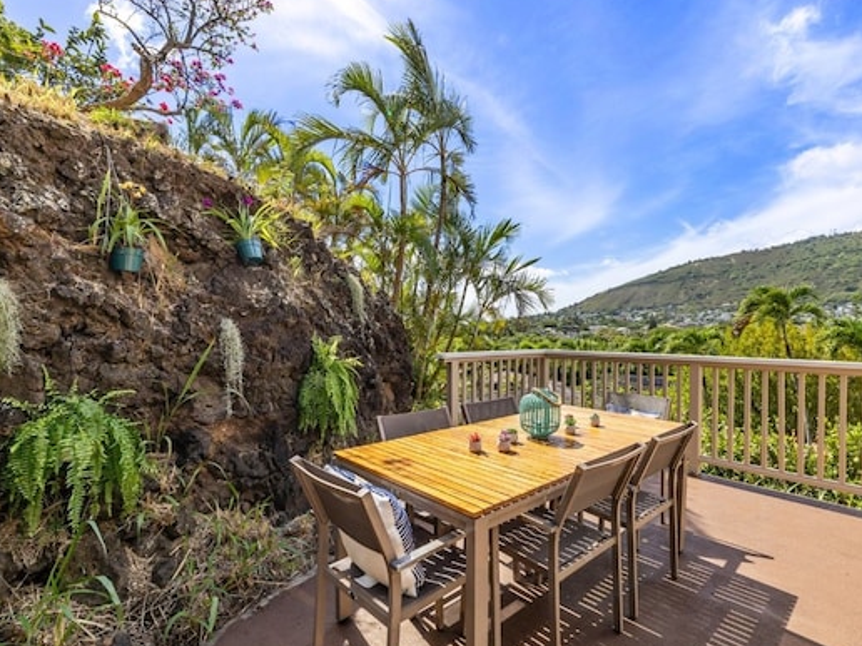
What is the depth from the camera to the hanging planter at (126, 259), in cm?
265.2
